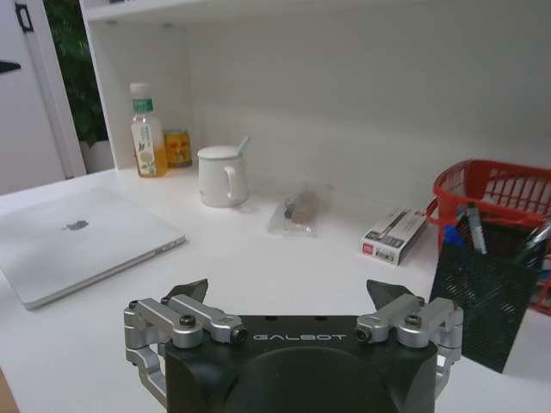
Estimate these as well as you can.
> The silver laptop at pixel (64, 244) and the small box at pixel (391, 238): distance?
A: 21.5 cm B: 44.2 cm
B: 44.2 cm
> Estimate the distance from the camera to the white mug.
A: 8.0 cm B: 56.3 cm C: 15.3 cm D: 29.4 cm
B: 56.3 cm
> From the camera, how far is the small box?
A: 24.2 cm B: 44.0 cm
B: 44.0 cm
